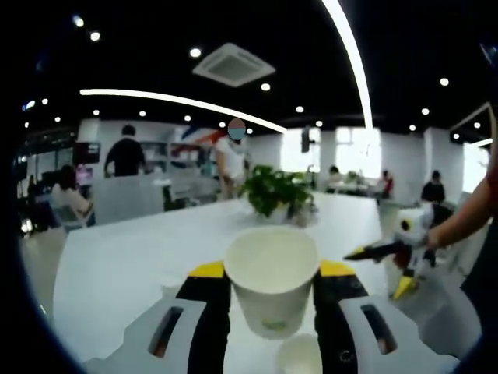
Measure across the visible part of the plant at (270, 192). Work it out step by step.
Actual span ≈ 38.3 cm
Opposite edges: (242, 186), (312, 201)
Apparent span = sqrt((312 - 242)^2 + (201 - 186)^2) = 72 px
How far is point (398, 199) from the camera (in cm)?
407.7
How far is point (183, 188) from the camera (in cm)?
256.3
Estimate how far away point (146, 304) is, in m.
0.24
